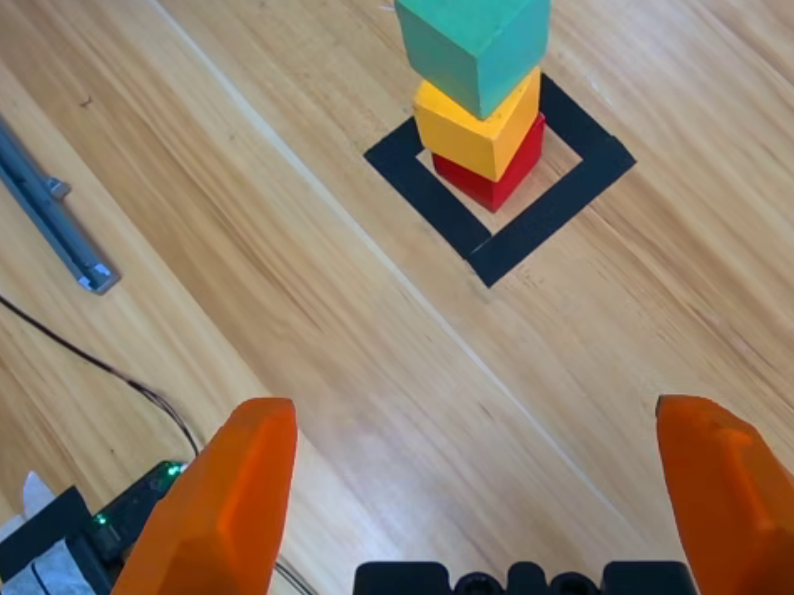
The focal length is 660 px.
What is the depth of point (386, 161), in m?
0.351
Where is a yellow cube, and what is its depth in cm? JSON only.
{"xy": [482, 144], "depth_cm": 27.4}
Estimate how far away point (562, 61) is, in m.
0.352
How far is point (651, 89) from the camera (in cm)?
34.5
